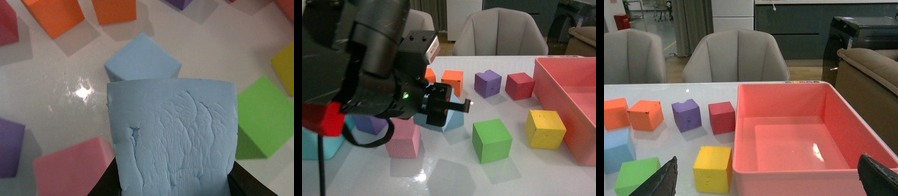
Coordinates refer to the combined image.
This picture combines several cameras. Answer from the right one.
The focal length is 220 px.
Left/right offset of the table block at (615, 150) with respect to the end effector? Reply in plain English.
Close to 262 millimeters left.
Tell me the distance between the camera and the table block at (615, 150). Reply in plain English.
The table block at (615, 150) sits about 434 millimeters away.
